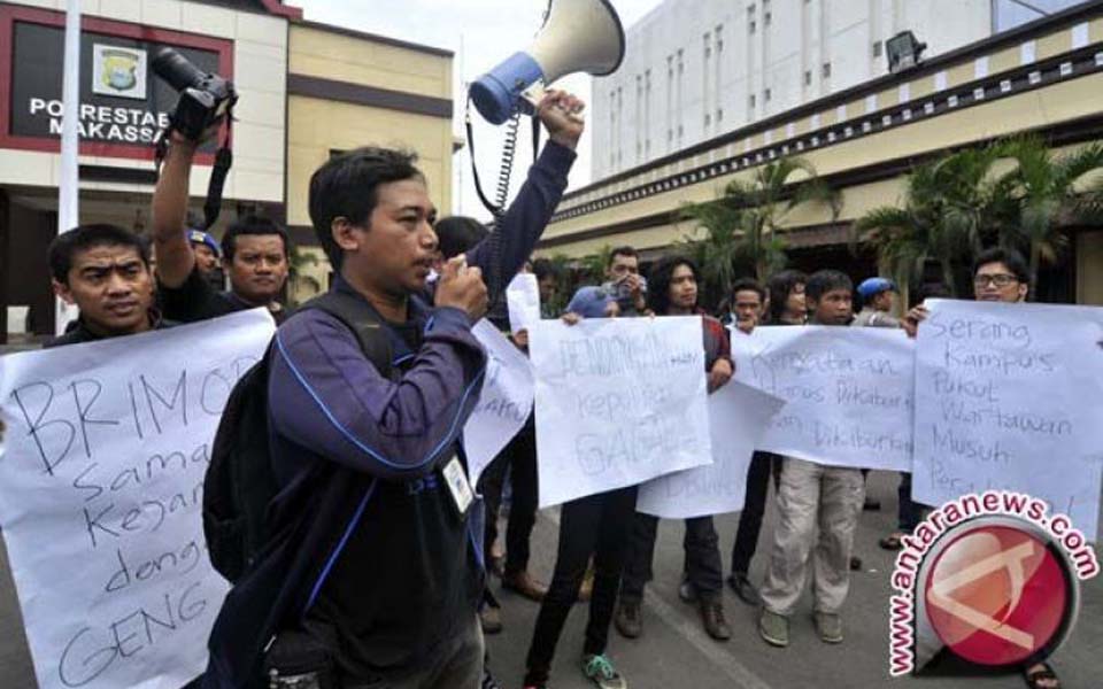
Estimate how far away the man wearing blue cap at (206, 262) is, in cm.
310.7
